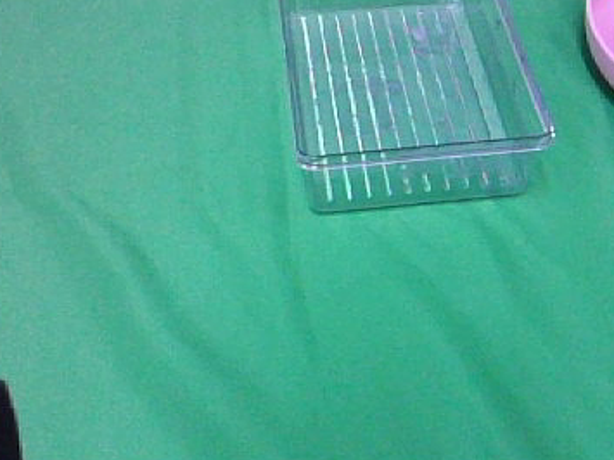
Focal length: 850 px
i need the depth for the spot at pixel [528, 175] 45.2cm
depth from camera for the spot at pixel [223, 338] 41.6cm
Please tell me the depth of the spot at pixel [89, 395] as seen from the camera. 40.0cm
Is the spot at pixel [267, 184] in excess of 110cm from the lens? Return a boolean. false
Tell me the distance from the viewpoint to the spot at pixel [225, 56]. 54.4cm
